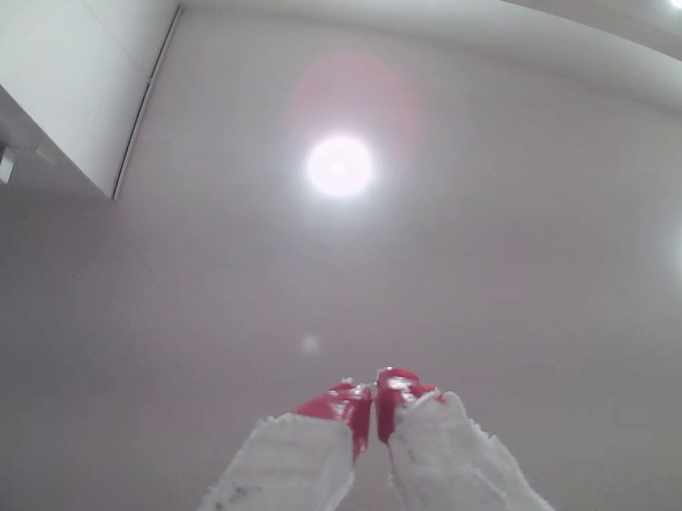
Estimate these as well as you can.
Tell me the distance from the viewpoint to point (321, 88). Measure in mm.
766 millimetres
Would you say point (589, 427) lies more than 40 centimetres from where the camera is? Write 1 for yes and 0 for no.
1
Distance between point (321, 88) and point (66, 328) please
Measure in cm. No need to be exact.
44 centimetres
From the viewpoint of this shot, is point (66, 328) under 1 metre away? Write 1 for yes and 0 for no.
1
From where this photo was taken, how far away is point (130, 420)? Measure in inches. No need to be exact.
27 inches
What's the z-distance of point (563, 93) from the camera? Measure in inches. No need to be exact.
31 inches
